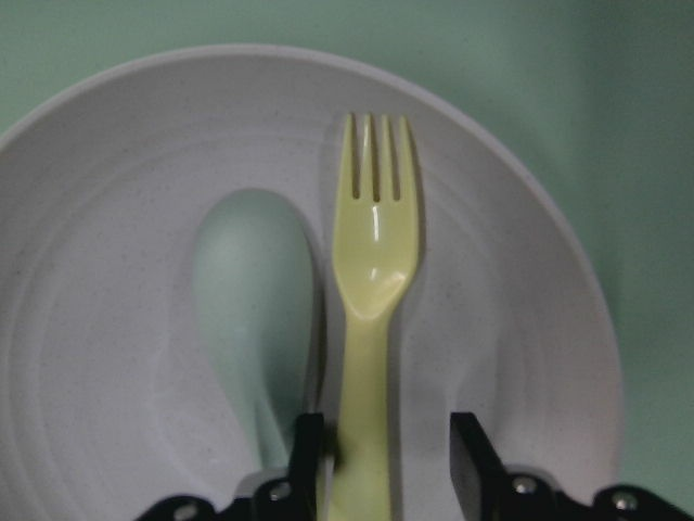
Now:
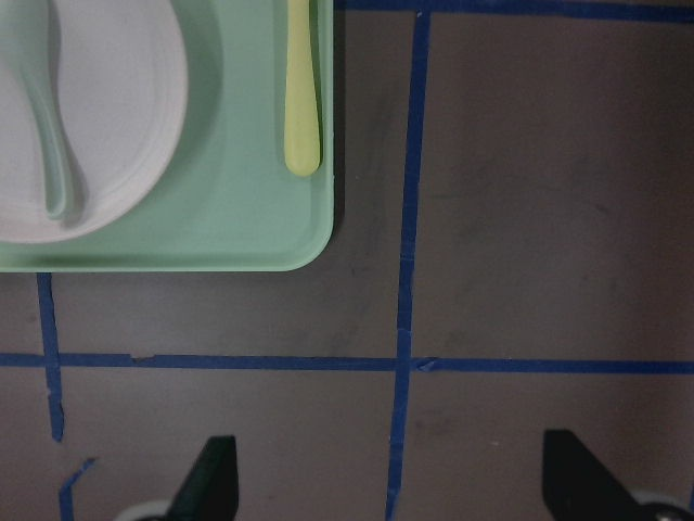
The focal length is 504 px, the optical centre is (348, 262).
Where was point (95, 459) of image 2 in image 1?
out of view
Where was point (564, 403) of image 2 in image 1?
out of view
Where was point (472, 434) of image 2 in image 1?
out of view
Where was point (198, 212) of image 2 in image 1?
out of view
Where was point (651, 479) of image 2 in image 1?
out of view
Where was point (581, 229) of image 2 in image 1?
out of view
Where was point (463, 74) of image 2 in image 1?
out of view
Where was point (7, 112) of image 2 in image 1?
[200, 459]
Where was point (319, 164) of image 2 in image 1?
out of view
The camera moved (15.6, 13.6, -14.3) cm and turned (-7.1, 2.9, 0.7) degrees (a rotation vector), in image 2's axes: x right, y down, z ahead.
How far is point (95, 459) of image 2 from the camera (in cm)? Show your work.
Same point in image 1: out of view, so can't triangulate
Depth ≈ 36.2 cm
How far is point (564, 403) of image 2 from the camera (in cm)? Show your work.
Same point in image 1: out of view, so can't triangulate
Depth ≈ 36.5 cm
